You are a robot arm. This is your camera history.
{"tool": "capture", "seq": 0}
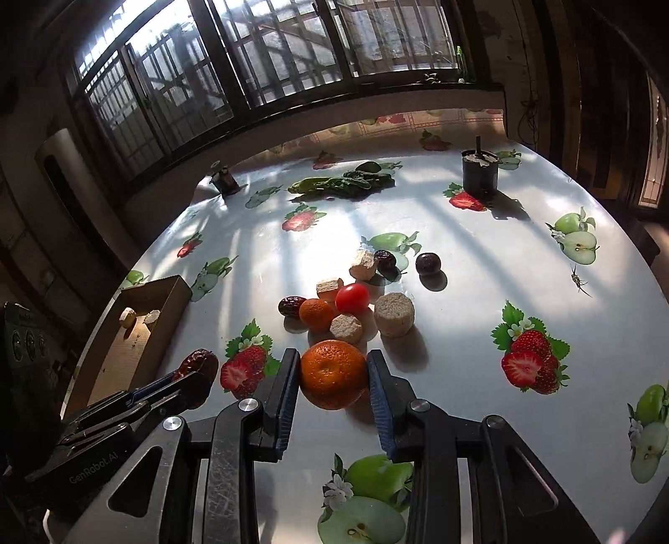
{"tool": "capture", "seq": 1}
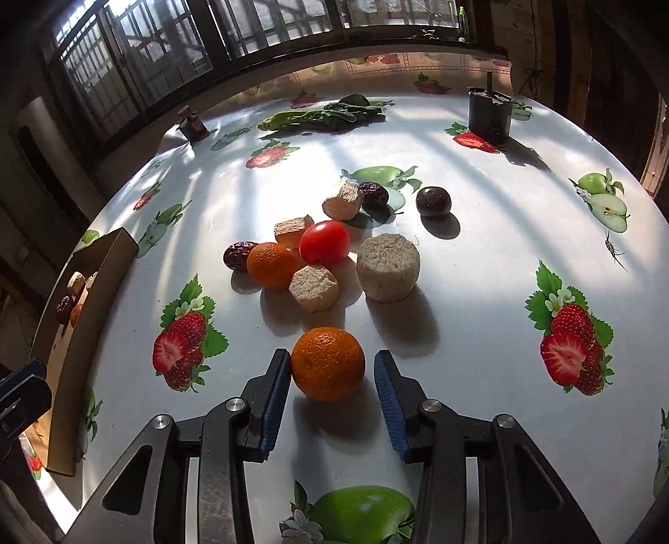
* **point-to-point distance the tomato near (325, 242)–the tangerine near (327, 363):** 7.5 cm
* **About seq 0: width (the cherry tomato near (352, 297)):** 3.2 cm
